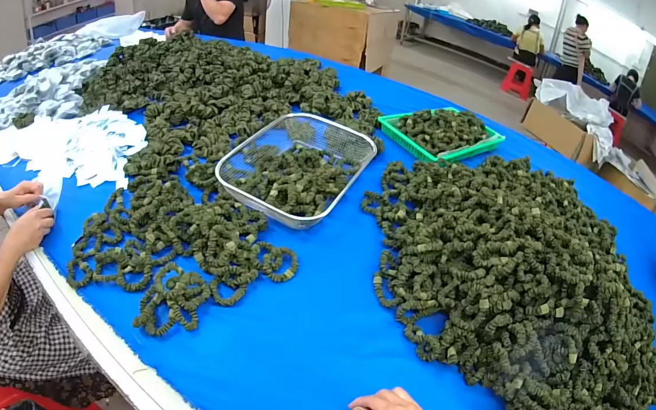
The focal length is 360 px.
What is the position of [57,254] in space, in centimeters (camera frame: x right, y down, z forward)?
(-57.1, 9.0, 59.1)

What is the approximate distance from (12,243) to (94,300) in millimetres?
230

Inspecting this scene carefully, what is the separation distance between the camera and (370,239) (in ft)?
2.362

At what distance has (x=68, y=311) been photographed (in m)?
0.487

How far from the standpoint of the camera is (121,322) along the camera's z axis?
0.498 m

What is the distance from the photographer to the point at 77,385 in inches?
28.61

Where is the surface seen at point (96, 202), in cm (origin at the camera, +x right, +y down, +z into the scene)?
(-57.1, -1.8, 74.9)

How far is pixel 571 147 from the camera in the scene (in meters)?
2.404

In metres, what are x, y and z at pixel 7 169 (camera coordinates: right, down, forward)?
(-1.000, -0.145, 0.782)

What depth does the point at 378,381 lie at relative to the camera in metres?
0.489

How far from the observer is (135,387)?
1.373 ft

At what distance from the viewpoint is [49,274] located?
0.544m

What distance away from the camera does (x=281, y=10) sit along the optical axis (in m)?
3.431

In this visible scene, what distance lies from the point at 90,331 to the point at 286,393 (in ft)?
1.138
